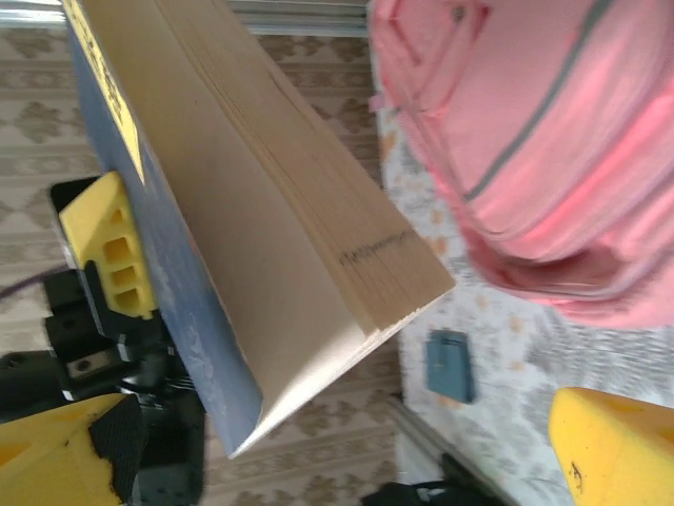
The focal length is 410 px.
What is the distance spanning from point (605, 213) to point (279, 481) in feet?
2.387

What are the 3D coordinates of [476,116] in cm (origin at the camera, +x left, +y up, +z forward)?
(-11.1, 11.1, 33.3)

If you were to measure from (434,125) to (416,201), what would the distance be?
0.684 ft

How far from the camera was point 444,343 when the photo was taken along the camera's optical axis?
1.755 feet

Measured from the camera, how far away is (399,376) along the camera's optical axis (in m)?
0.806

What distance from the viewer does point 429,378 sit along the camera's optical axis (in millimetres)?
581

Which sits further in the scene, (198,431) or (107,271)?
(198,431)

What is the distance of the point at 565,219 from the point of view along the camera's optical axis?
0.863 ft

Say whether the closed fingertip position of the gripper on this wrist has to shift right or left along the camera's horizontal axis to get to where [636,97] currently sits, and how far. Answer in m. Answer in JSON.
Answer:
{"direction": "right", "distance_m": 0.138}

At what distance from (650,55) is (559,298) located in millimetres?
137

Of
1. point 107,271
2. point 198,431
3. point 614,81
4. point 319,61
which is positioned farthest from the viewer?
point 319,61

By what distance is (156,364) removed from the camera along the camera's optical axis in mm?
222

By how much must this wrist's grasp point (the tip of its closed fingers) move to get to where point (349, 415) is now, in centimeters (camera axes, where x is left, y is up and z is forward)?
(-1.6, -27.5, 68.9)

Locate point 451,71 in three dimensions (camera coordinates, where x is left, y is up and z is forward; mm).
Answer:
(-98, 160, 361)

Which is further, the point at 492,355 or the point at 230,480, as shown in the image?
the point at 230,480

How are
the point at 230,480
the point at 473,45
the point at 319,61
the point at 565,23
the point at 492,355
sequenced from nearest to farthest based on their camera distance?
1. the point at 565,23
2. the point at 473,45
3. the point at 492,355
4. the point at 230,480
5. the point at 319,61

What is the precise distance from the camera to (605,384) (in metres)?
0.307

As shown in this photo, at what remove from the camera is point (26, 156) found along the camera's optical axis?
659 mm

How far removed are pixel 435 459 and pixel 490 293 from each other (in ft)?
1.013

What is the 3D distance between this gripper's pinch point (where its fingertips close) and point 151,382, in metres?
0.179

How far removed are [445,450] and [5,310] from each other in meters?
0.698

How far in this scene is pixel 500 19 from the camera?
0.283m

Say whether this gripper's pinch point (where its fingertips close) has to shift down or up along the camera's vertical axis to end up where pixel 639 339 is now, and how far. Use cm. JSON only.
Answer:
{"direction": "down", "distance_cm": 2.4}

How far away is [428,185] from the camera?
0.561 m

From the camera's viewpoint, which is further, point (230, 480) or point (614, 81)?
point (230, 480)

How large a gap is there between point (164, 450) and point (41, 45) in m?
0.715

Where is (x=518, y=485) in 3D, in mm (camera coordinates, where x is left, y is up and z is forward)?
(-186, -242, 423)
